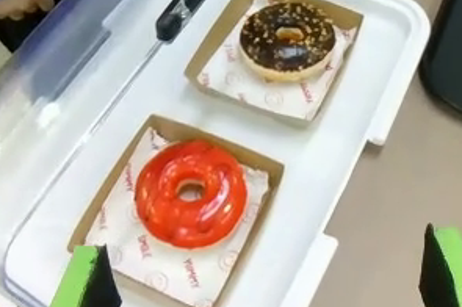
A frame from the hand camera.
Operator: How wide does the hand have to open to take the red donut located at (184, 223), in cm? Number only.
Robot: 9.0
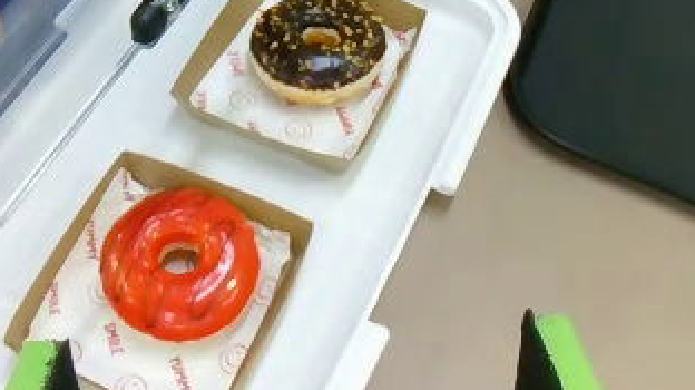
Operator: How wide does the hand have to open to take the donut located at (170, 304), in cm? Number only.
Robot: 9.0
